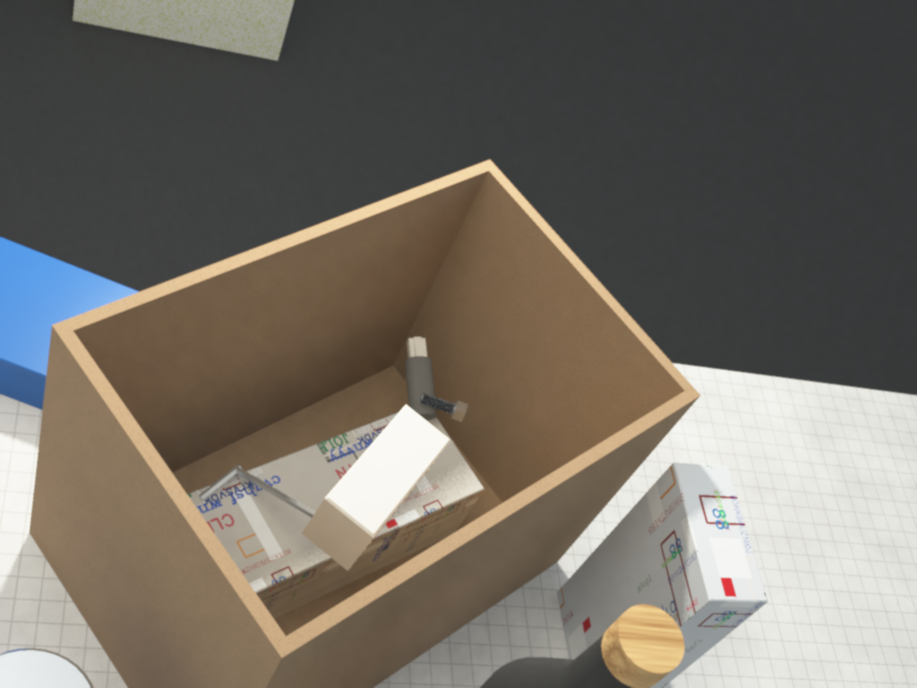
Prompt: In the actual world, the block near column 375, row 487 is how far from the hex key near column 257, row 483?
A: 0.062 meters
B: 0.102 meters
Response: B

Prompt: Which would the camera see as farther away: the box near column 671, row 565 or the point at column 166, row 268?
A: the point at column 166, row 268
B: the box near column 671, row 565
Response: A

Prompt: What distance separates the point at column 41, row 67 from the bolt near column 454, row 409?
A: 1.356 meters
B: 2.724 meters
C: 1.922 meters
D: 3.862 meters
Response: A

